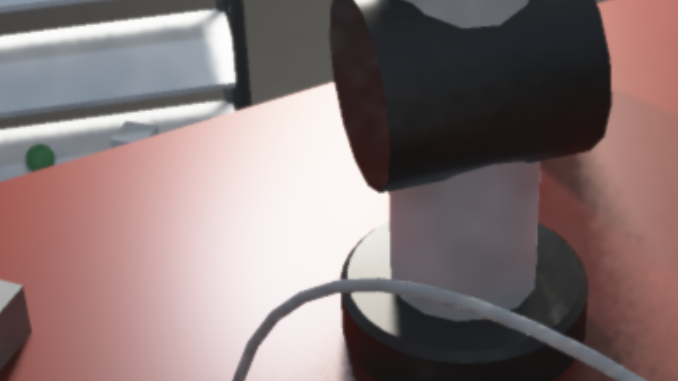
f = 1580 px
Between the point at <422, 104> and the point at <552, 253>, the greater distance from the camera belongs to the point at <552, 253>.
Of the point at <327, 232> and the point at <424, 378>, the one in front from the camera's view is the point at <424, 378>.
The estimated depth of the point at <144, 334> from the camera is 82.3 centimetres.
